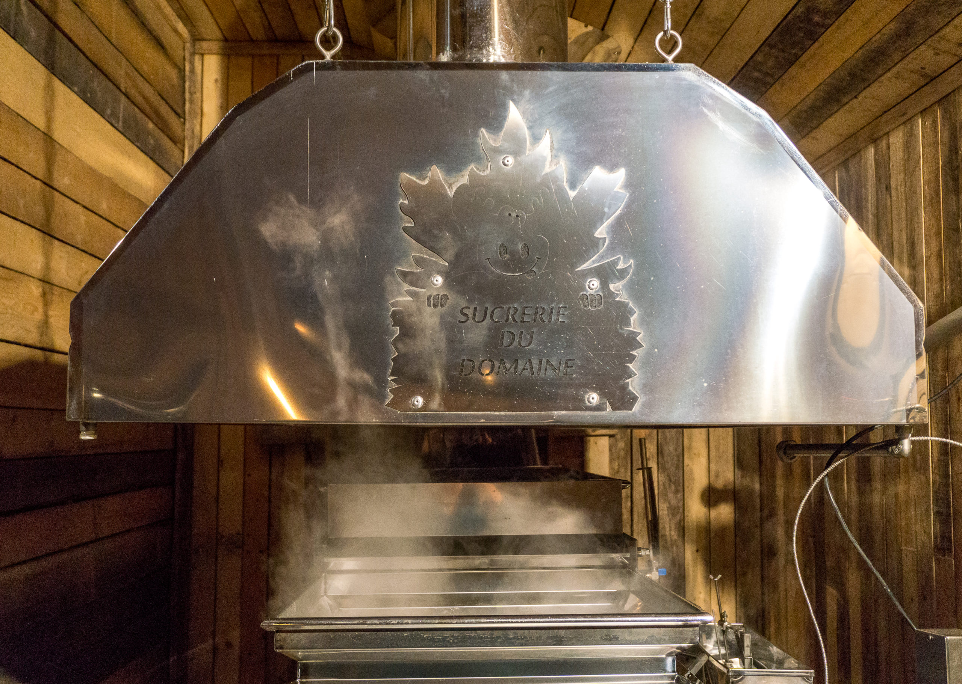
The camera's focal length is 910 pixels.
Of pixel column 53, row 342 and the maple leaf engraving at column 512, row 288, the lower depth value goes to the maple leaf engraving at column 512, row 288.
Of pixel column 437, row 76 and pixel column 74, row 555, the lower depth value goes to pixel column 437, row 76.
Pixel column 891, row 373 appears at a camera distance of 1.51 metres.
